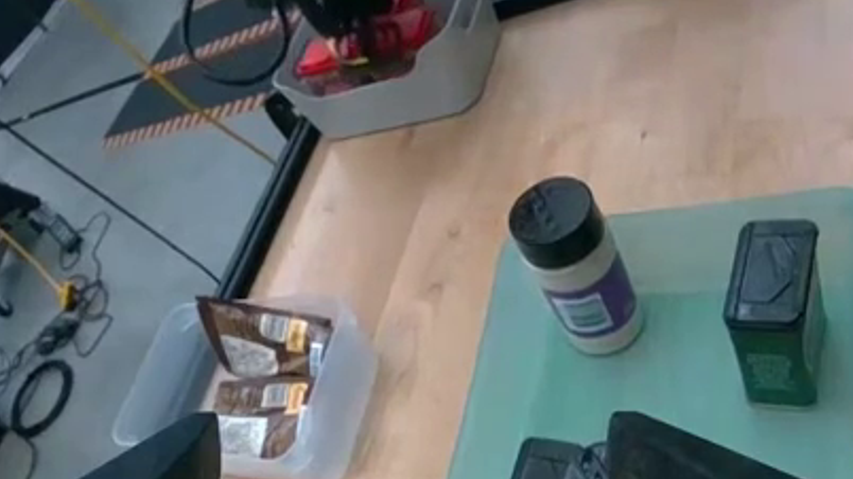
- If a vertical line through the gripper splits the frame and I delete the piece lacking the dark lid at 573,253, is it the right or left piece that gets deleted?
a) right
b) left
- b) left
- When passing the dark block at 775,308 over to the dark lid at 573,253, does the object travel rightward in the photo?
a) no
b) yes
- a) no
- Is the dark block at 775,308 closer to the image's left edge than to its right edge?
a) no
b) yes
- a) no
